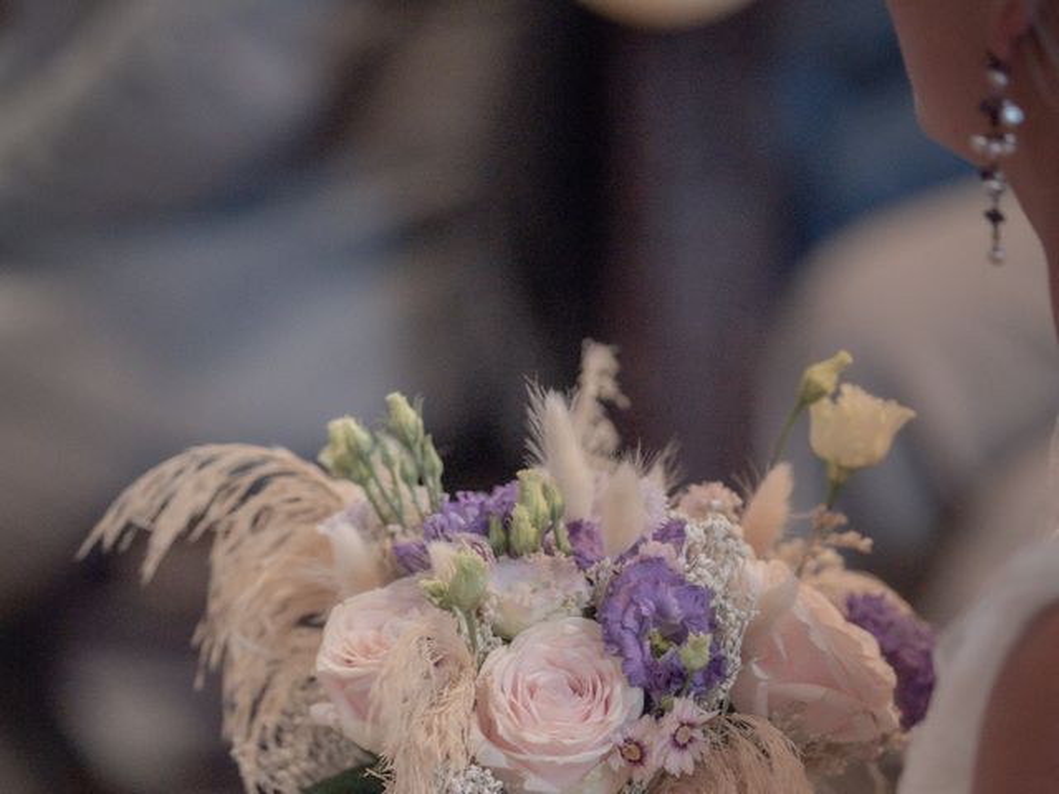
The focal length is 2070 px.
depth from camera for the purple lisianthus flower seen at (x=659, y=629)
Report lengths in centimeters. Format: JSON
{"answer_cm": 67.7}

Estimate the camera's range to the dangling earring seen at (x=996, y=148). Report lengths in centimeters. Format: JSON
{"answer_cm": 66.1}

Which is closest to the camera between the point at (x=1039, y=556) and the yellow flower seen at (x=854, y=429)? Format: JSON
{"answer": "point at (x=1039, y=556)"}

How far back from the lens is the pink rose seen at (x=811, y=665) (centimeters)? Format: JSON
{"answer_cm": 70.6}

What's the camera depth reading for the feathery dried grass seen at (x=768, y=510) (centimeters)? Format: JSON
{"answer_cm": 75.3}

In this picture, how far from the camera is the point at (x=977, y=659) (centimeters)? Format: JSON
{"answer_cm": 59.6}

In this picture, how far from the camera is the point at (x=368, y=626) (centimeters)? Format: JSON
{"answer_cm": 70.4}

